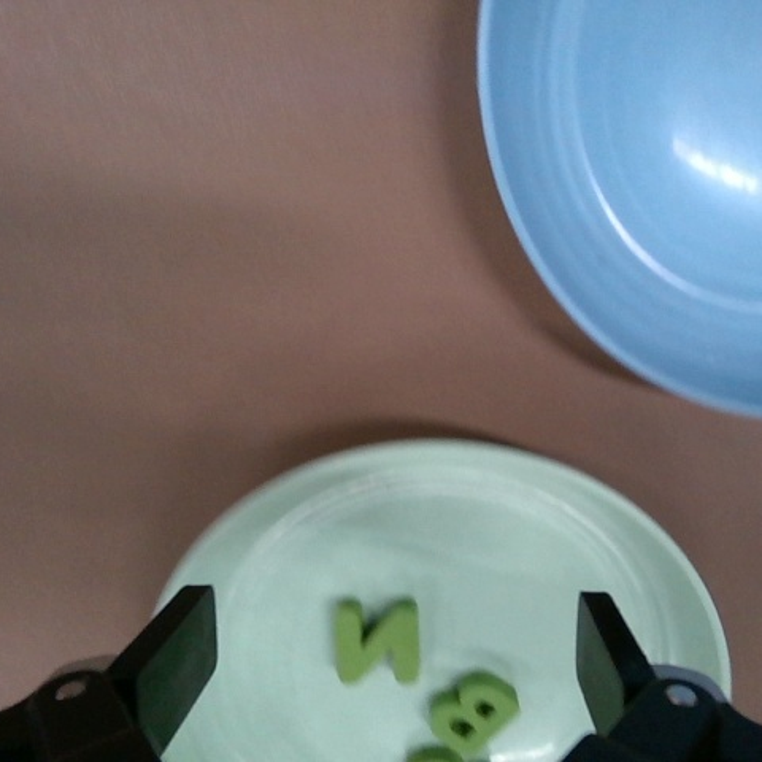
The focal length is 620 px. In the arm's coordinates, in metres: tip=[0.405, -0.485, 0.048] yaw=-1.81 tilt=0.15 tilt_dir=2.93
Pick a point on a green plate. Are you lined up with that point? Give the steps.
Green plate: at (448, 524)
Going straight down, the gripper lands at: (406, 534)
Gap right in the picture ≈ 0.015 m
Gap up in the picture ≈ 0.004 m
Picture right, in the arm's axes = (cos(yaw), sin(yaw)) = (cos(-1.81), sin(-1.81)) = (-0.237, -0.972)
Picture up, in the arm's axes = (-sin(yaw), cos(yaw)) = (0.972, -0.237)
Move = gap right · picture right + gap up · picture up = 0.015 · (-0.237, -0.972) + 0.004 · (0.972, -0.237) = (0.000, -0.016) m
New position = tip + move = (0.405, -0.485) + (0.000, -0.016) = (0.405, -0.501) m
Length of the move = √(0.000² + (-0.016)²) = 0.016 m
Lined up (within 0.02 m)? 0.016 < 0.02, so yes
